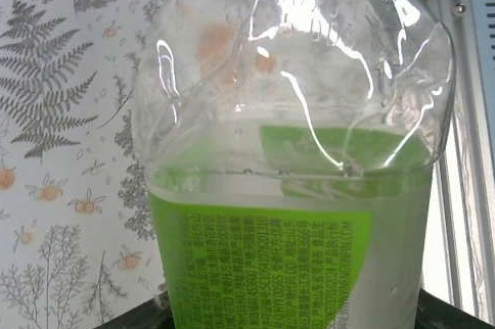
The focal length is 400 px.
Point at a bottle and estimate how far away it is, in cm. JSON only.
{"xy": [293, 107], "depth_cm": 5.9}
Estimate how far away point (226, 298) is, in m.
0.066
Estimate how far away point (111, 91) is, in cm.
35.7
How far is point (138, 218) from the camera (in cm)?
33.8
